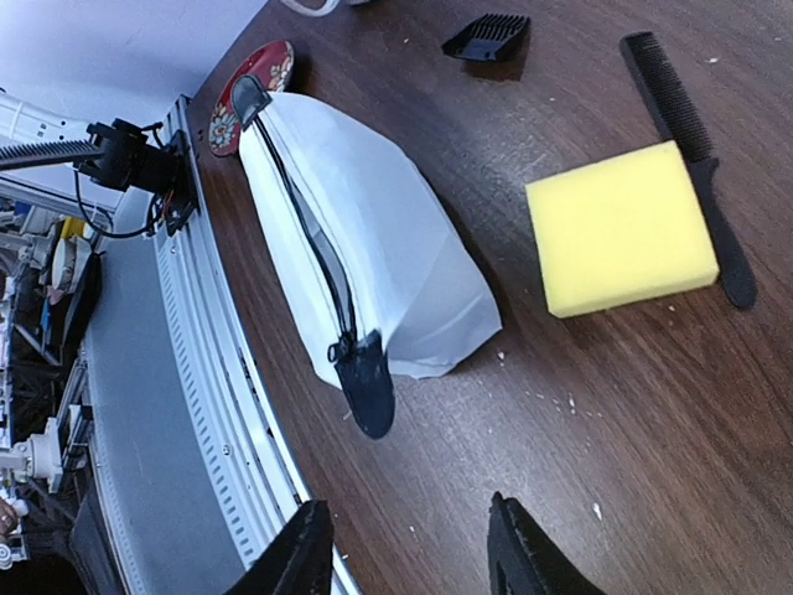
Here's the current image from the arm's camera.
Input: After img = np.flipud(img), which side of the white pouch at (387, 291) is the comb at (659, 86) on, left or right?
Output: right
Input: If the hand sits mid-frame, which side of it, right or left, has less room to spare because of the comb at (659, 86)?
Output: right
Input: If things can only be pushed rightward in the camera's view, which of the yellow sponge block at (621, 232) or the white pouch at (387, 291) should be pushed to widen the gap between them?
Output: the yellow sponge block
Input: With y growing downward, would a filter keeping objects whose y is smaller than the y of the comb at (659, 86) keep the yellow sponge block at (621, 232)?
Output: no
